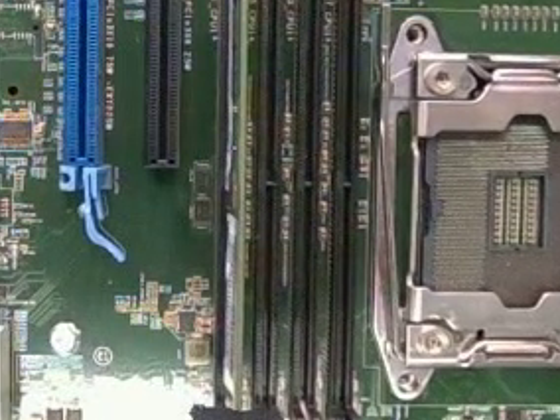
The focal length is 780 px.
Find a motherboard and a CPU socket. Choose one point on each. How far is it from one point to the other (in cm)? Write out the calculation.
Motherboard: at (338, 71), depth ~ 20.7 cm
CPU socket: at (521, 251), depth ~ 20.9 cm
Offset in the image plane ~ 6.9 cm
Depth offset = 20.9 - 20.7 = 0.2 cm
Straight-line distance = sqrt(offset in the image plane**2 + depth offset**2) = sqrt(6.9**2 + 0.2**2) = 6.9 cm
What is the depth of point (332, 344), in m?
0.21
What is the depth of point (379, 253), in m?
0.21
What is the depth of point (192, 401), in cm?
21.2
